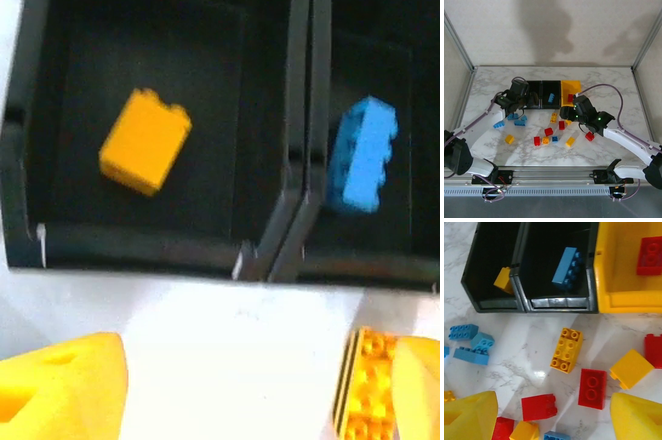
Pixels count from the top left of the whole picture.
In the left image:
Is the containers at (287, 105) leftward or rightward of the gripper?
Right

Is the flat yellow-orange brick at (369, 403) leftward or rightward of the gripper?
Right

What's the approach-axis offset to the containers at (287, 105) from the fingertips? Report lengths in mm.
Roughly 138 mm

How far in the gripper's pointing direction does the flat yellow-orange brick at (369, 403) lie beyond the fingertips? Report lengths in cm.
Roughly 11.0 cm

